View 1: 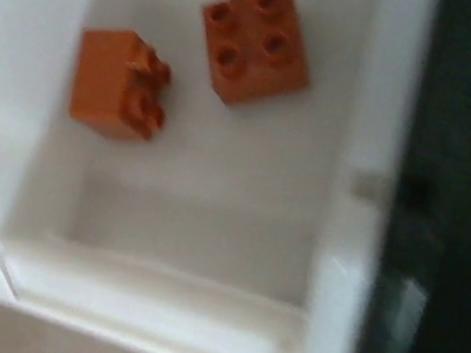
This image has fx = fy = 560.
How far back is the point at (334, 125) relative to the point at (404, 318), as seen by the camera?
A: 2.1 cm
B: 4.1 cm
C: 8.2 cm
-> C
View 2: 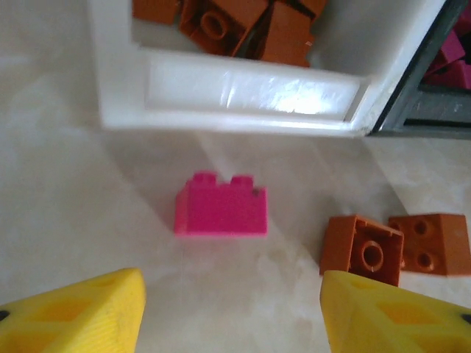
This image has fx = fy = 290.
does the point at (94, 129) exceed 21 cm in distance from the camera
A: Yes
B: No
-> B
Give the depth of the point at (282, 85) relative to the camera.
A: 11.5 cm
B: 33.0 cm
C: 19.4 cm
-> A
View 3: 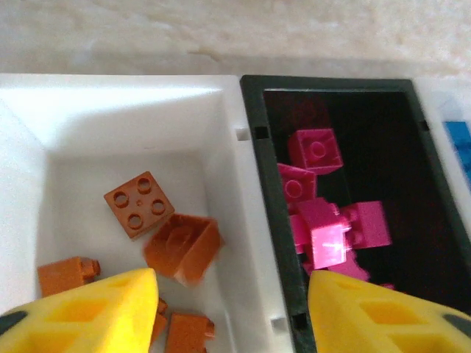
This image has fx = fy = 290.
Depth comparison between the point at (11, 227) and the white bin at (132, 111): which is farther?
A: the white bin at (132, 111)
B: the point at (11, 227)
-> A
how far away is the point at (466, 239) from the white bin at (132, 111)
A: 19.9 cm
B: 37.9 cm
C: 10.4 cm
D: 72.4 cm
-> A
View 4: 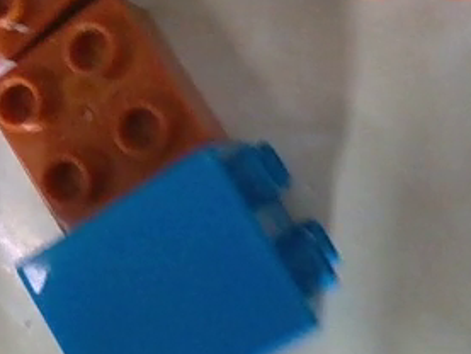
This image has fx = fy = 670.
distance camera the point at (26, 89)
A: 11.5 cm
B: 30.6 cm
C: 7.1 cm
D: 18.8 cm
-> A
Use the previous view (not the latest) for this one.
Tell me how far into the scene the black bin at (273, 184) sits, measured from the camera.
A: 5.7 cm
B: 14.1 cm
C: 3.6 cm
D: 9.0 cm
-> B
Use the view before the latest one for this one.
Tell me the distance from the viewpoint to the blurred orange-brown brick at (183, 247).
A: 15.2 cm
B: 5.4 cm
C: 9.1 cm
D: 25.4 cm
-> A
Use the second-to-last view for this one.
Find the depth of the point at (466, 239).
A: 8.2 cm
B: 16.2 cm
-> B
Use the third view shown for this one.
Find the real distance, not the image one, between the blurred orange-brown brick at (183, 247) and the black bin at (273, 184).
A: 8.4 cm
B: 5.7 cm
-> B
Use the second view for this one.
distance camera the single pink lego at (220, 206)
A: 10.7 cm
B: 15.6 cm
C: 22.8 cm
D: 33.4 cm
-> A
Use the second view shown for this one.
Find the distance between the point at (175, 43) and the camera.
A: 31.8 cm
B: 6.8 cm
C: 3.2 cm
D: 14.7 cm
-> D
